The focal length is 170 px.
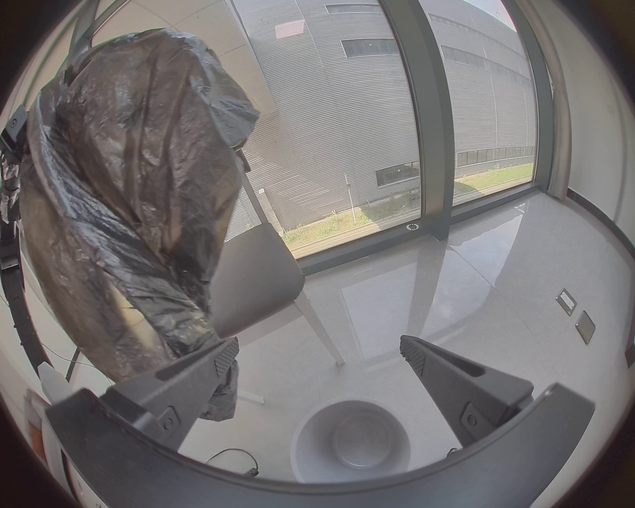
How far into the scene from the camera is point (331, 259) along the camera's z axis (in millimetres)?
893

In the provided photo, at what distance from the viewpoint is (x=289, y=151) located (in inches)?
25.07

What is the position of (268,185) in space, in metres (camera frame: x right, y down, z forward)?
(-0.216, -0.308, 0.705)

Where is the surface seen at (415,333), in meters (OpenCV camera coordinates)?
(0.347, 0.277, 0.518)

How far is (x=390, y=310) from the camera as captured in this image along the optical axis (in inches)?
24.56

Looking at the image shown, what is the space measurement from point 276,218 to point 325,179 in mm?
296

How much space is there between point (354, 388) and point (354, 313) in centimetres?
28.9

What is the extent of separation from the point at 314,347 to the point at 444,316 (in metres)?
0.502

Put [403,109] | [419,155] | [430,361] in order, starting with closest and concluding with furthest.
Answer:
[430,361] → [403,109] → [419,155]

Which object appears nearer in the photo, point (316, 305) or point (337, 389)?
point (337, 389)

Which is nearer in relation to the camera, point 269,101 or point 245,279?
point 245,279

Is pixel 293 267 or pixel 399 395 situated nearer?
pixel 293 267

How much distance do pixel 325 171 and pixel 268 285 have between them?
607 mm

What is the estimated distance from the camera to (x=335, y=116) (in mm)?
572

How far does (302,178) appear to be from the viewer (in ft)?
2.324

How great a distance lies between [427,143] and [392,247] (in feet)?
1.817

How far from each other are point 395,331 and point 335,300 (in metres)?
0.294

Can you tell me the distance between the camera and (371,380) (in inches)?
17.69

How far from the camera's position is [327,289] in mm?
813

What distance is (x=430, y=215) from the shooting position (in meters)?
0.809

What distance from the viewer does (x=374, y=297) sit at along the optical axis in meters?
0.697

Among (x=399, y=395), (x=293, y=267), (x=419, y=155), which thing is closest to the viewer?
(x=293, y=267)

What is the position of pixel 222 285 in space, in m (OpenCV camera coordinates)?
(-0.196, 0.063, 0.324)
